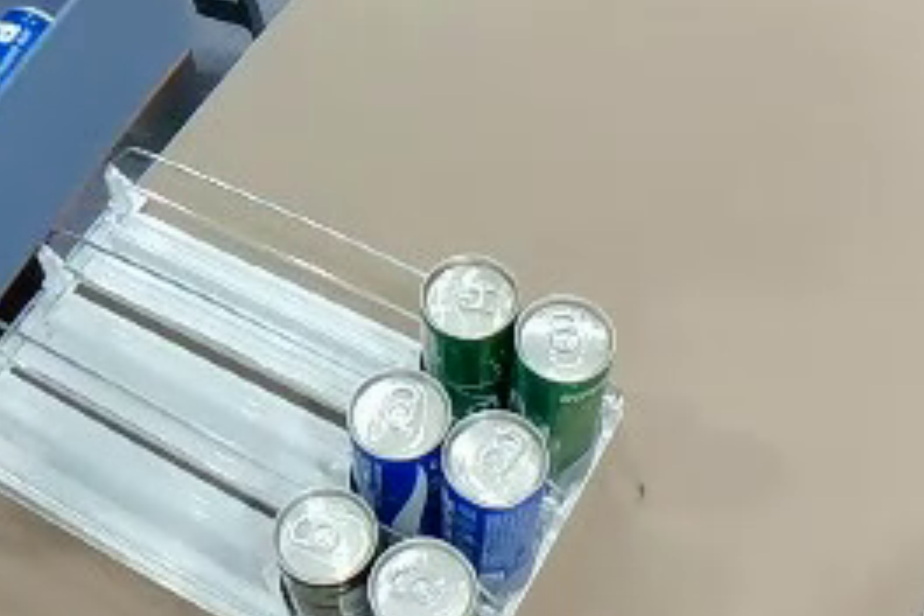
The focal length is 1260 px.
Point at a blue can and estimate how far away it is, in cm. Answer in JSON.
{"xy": [498, 453], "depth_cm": 59.8}
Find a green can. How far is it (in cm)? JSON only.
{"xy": [568, 341], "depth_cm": 62.7}
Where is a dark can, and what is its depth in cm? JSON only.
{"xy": [421, 579], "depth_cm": 58.9}
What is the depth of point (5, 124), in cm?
59.4
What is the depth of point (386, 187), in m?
0.858
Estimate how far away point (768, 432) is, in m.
0.748
